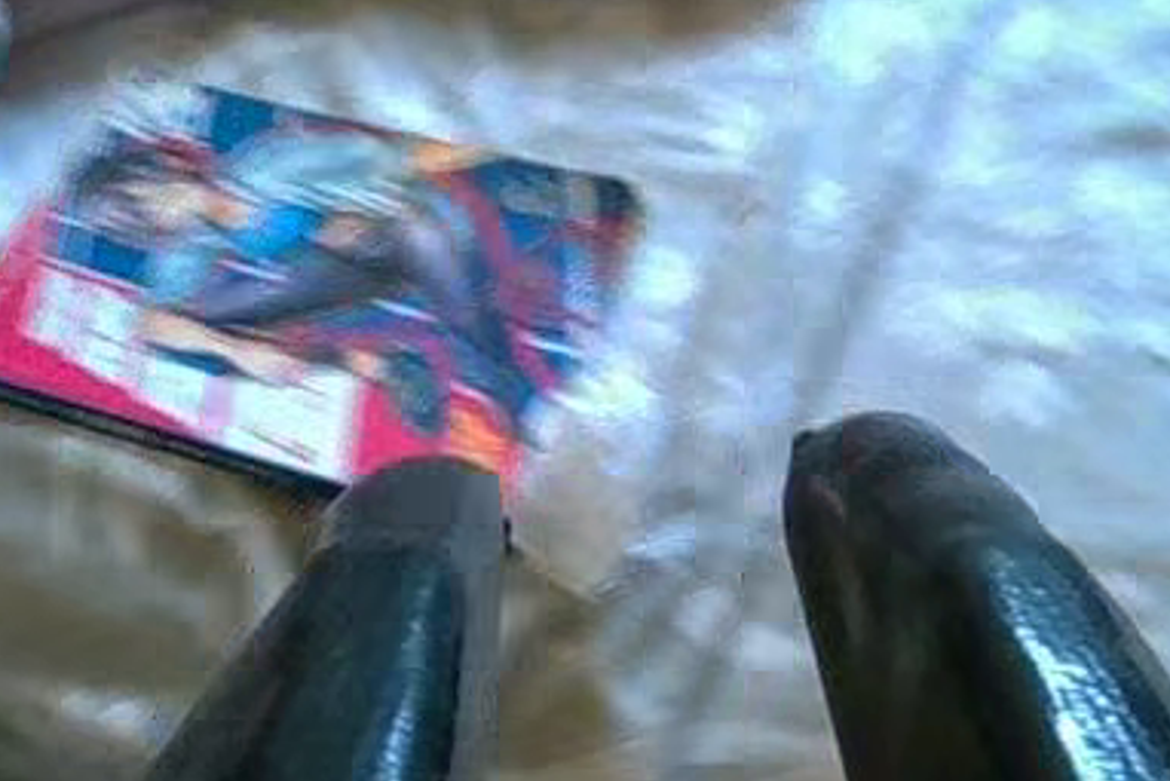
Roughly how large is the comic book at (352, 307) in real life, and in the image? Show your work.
Real span ≈ 20.7 cm
Edge pixels: (17, 232), (576, 358)
Span in the image = sqrt((576 - 17)^2 + (358 - 232)^2) = 573 px
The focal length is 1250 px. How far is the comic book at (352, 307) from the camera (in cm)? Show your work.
Distance from the camera = focal length * real span / span in the image = 1250 * 20.7 / 573 = 45.2 cm
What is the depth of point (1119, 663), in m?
0.064
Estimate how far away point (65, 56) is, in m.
0.513
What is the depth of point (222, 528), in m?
0.386
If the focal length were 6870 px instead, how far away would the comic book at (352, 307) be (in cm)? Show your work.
Distance from the camera = focal length * real span / span in the image = 6870 * 20.7 / 573 = 248.2 cm
